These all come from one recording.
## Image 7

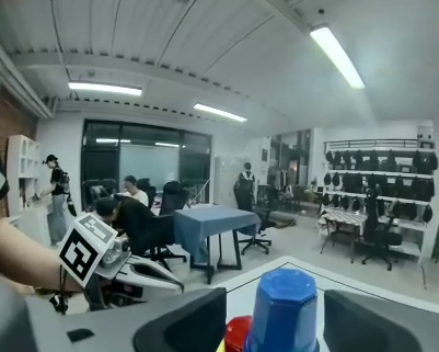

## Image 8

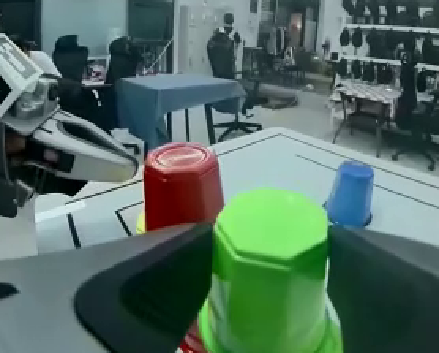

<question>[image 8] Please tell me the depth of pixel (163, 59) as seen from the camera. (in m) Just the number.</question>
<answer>4.77</answer>
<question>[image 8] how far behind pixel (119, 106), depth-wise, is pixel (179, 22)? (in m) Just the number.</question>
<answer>2.52</answer>
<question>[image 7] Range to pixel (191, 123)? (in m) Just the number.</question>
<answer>5.19</answer>
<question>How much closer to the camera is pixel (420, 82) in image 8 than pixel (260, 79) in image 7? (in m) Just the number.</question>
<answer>0.86</answer>
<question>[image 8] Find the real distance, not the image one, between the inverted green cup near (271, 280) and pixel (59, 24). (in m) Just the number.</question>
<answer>5.23</answer>
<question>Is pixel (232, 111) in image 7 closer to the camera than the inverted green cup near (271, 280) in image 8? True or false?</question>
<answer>false</answer>
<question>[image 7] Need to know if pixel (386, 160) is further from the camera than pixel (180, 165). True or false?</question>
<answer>false</answer>
